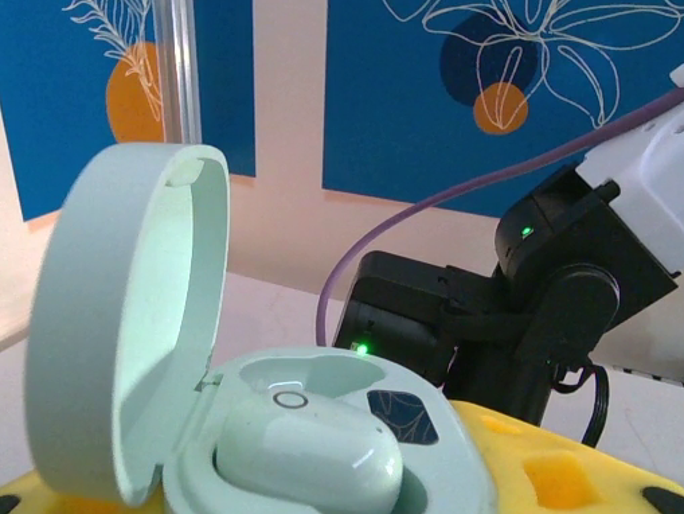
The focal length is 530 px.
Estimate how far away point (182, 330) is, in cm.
11.8
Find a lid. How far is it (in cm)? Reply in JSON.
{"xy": [102, 287], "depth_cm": 5.9}
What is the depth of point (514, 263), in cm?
25.8
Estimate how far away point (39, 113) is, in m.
0.61
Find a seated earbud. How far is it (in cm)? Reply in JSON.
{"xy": [309, 448], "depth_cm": 6.7}
